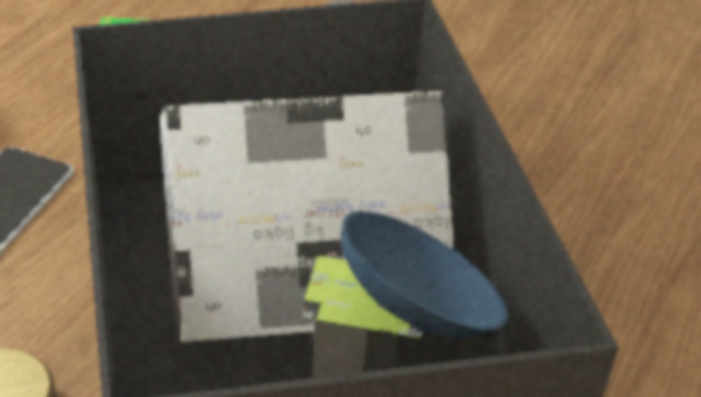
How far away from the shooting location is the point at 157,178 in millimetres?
1013

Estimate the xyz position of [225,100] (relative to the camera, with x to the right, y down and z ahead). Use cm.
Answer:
(-11.0, -8.5, 97.5)

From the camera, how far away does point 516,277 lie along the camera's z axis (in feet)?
2.65

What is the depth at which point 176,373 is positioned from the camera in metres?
0.84

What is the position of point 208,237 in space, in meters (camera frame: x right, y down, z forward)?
(-0.103, 0.028, 0.806)

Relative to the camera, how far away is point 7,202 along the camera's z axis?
97.1 centimetres

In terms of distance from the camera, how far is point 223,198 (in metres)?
0.81

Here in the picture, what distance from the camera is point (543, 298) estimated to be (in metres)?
0.76

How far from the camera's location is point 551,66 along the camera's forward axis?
119.6 cm

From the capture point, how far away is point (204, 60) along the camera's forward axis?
0.94 meters

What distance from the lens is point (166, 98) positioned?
37.75 inches
